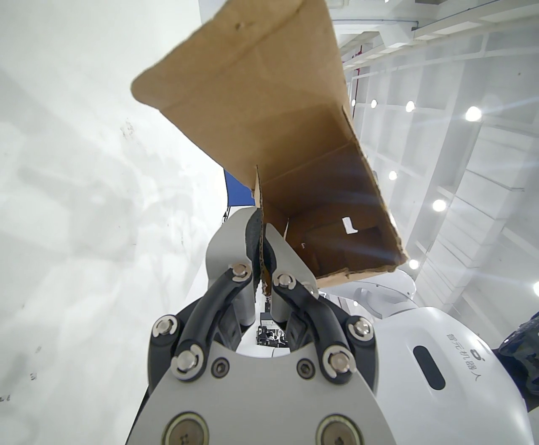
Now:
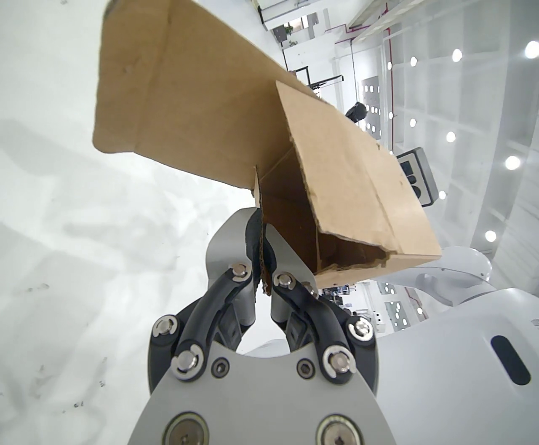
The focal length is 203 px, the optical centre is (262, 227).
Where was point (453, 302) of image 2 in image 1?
[382, 315]
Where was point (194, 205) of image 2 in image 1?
[159, 190]
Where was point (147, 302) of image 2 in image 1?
[93, 289]
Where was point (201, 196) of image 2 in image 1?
[168, 183]
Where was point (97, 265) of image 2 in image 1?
[42, 237]
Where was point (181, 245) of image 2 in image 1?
[139, 231]
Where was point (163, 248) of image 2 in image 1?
[119, 230]
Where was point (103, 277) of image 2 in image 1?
[47, 252]
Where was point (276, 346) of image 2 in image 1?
hidden
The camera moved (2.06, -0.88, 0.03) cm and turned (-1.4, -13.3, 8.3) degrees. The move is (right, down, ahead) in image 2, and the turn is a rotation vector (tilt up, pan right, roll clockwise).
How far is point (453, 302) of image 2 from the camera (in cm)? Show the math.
In image 1: (382, 315)
Lens distortion: too large to triangulate
Depth by eye ≈ 43.3 cm
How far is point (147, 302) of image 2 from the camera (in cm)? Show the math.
In image 1: (93, 289)
Lens distortion: too large to triangulate
Depth by eye ≈ 20.7 cm
